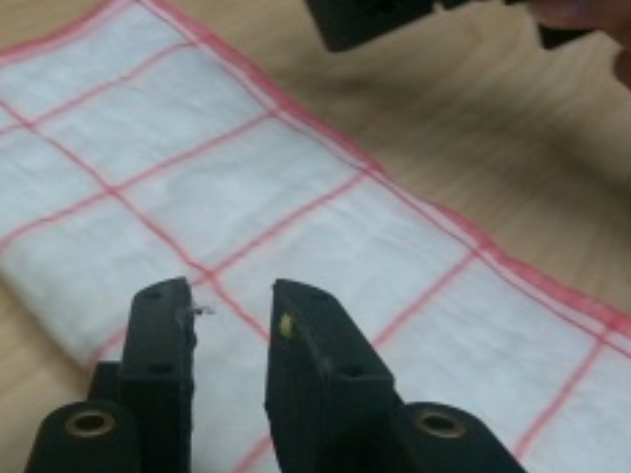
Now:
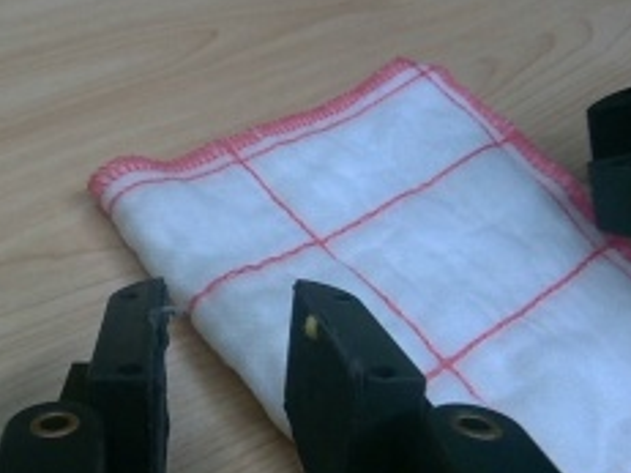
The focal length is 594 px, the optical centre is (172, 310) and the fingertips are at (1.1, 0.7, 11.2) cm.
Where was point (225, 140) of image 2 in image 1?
out of view
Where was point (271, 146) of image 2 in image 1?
[1, 64]
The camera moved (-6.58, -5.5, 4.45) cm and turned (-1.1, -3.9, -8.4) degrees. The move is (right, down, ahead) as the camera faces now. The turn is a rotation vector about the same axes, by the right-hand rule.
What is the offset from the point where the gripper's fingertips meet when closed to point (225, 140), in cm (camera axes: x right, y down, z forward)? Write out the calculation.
Same point in image 1: out of view, so can't triangulate
Estimated depth ≈ 18.0 cm
Right of the camera = (x - centre x) · depth / focal length = (225 - 172) · 18.0 / 594 = 1.6 cm
Down from the camera = (y - centre y) · depth / focal length = (140 - 310) · 18.0 / 594 = -5.2 cm
Offset = (right, down, depth) - fingertips = (1.6, -5.2, 18.0) - (1.1, 0.7, 11.2) = (0.5, -5.9, 6.8) cm
Is that point where the fingertips would close? no
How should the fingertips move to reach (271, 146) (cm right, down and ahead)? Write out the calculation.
Same point in image 1: (1, 64)
Lens distortion: small
Without the rotation = (1, 64) rotated by (1.1, 3.9, 8.4) degrees = (81, 35)
Shift in x = 81 - 271 = -190 px
Pixels from centre = 81 - 172 = -91 px
Depth = (focal length · move right - pixels from centre · move ahead) / shift = (594 · (-6.58) - (-91) · 4.45) / (-190) = (-3908.52 - (-404.95)) / (-190) = -3503.57 / (-190) = 18.4 cm
Right of the camera = (x - centre x) · depth / focal length = (271 - 172) · 18.4 / 594 = 3.1 cm
Down from the camera = (y - centre y) · depth / focal length = (146 - 310) · 18.4 / 594 = -5.1 cm
Offset = (right, down, depth) - fingertips = (3.1, -5.1, 18.4) - (1.1, 0.7, 11.2) = (2.0, -5.8, 7.2) cm
Is that point where the fingertips would close? no
